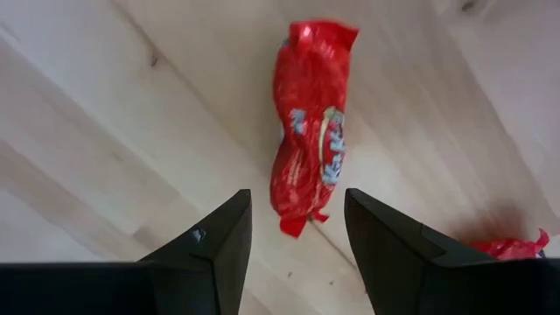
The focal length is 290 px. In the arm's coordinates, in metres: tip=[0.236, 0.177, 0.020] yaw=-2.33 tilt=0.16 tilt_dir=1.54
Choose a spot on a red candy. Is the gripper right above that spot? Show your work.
Red candy: at (311, 166)
Spot straight below the gripper: (306, 197)
Gap right in the image ≈ 0.001 m
Gap up in the image ≈ 0.013 m
Image right, in the arm's axes = (cos(yaw), sin(yaw)) = (cos(-2.33), sin(-2.33)) = (-0.688, -0.725)
Image up, in the arm's axes = (-sin(yaw), cos(yaw)) = (0.725, -0.688)
Move = gap right × image right + gap up × image up = 0.001 × (-0.688, -0.725) + 0.013 × (0.725, -0.688) = (0.009, -0.010) m
Goal = tip + move = (0.236, 0.177) + (0.009, -0.010) = (0.245, 0.167) m
Length of the move = √(0.009² + (-0.010)²) = 0.013 m
Lined up (within 0.02 m)? 0.013 < 0.02, so yes
